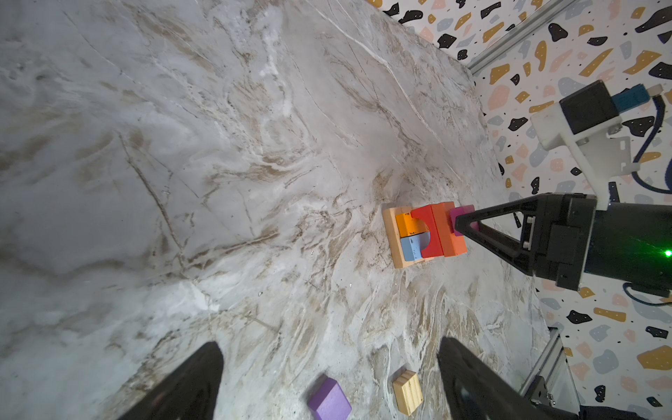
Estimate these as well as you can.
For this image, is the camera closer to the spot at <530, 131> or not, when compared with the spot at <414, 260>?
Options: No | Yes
No
